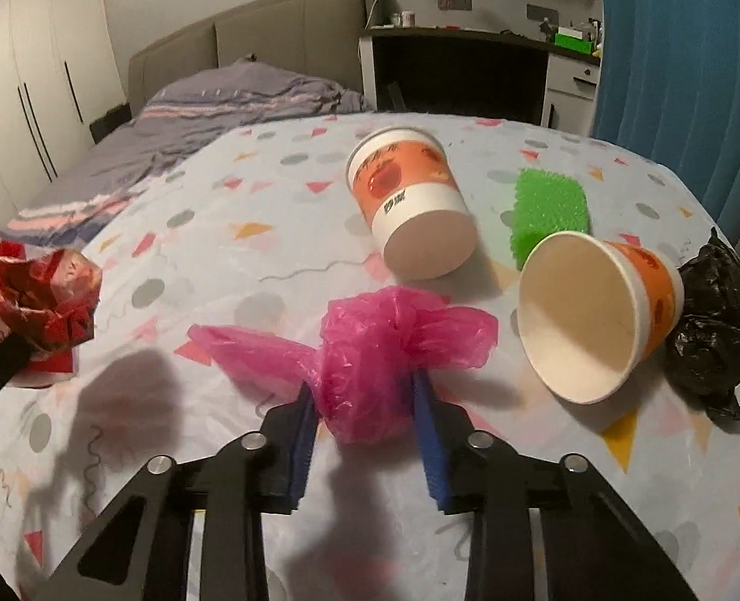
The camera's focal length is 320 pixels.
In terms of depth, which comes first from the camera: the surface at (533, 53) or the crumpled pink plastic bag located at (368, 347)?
crumpled pink plastic bag located at (368, 347)
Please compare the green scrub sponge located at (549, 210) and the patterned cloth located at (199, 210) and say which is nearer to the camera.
green scrub sponge
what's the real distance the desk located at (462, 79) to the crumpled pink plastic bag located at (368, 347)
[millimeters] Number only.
1485
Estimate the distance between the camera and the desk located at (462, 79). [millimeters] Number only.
1142
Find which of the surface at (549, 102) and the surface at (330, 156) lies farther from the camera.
surface at (549, 102)
